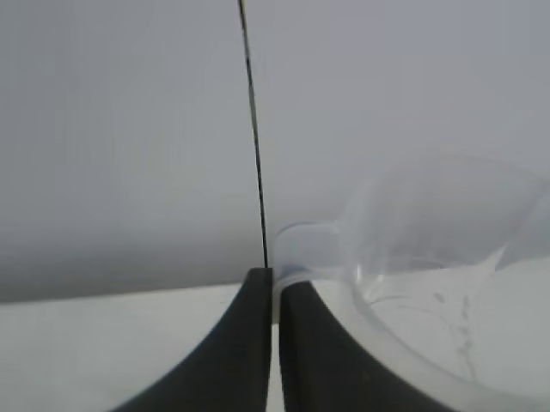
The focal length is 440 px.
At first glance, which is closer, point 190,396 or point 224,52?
point 190,396

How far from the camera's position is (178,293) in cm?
47.5

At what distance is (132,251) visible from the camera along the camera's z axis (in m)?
0.536

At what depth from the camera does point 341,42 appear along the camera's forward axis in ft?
1.350

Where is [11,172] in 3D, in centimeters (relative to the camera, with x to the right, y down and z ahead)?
(-28.0, -2.4, 46.6)

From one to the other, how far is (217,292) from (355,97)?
0.247m

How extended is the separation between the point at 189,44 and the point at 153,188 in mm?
164

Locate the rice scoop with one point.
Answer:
(430, 275)

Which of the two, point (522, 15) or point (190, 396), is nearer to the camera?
point (190, 396)

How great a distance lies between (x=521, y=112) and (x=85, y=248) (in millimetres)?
507

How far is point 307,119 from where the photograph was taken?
0.453 m

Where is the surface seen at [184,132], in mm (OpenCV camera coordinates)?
(-97, -63, 449)

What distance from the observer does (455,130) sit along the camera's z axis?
0.468 m

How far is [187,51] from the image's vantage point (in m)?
0.405

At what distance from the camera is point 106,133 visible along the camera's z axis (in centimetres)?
44.5

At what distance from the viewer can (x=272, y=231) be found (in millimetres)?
534

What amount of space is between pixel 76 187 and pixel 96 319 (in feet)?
0.464
